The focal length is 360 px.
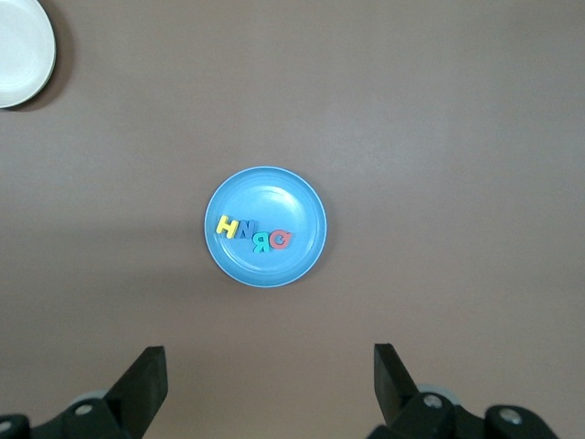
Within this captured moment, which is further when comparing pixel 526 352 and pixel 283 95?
pixel 526 352

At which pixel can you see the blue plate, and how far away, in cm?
(274,192), 58.5 cm

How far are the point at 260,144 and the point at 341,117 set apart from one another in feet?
0.46

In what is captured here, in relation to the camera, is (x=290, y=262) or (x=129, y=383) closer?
(x=129, y=383)

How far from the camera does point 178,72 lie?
0.57 m

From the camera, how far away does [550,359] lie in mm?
617

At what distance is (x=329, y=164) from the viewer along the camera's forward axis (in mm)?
586

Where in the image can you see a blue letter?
(248, 230)

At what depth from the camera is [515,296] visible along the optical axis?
606 mm

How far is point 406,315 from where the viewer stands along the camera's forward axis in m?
0.61

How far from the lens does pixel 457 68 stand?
0.57 meters

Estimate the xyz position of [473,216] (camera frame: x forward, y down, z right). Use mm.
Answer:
(592, -8, 300)

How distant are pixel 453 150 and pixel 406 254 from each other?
0.622ft

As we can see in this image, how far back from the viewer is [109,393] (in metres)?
0.12

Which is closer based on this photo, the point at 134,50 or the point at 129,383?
the point at 129,383

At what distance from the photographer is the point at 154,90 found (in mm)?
576

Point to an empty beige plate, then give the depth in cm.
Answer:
(18, 54), 56.7 cm

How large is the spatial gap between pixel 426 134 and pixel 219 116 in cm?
34.1

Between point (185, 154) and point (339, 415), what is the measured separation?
533 millimetres

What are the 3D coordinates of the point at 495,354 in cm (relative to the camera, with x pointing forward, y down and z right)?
(61.7, 23.5, 35.5)
